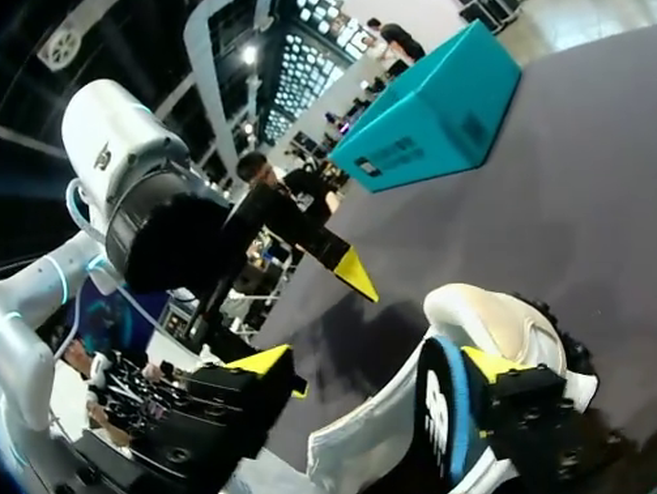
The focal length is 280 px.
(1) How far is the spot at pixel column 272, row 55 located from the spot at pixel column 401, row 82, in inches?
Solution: 303.1 inches
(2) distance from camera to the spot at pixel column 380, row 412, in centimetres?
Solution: 13.5 centimetres
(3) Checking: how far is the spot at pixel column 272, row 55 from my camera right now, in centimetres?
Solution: 626.1 centimetres
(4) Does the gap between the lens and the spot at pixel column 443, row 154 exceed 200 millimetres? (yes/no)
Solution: yes
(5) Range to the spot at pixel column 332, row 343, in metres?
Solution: 0.412 metres
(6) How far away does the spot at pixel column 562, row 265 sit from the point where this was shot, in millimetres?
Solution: 159 millimetres
